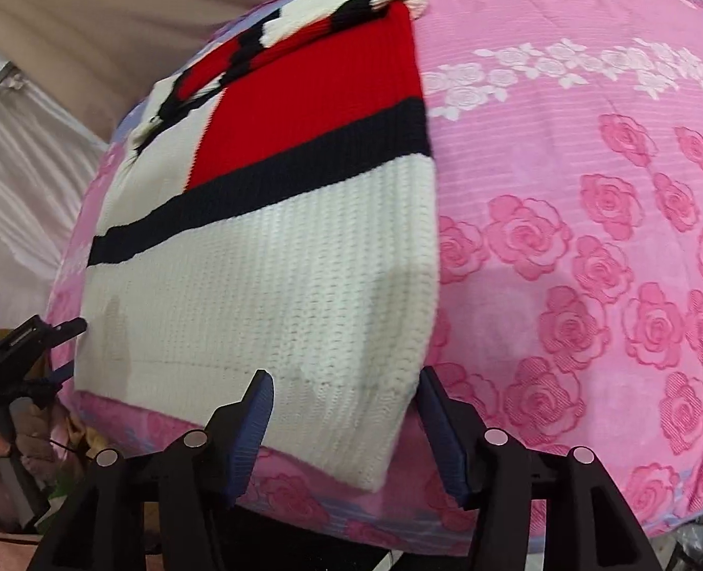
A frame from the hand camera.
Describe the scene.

A knitted garment or cloth in white, black and red lies on a pink cover printed with roses. Two dark gripper jaws are at the bottom of the view, with one near the edge of the knit. Another dark gripper-like device, apparently held by a hand, is at the left edge.

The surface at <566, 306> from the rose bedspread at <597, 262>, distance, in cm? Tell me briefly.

2.6 cm or so.

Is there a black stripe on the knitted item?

Yes, between red and white areas.

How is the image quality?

The photo is fairly well lit and clear enough to show the knit texture, though a little soft.

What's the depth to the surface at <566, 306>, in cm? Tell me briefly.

About 10.4 cm.

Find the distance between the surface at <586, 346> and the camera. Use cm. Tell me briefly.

That's 9.5 cm.

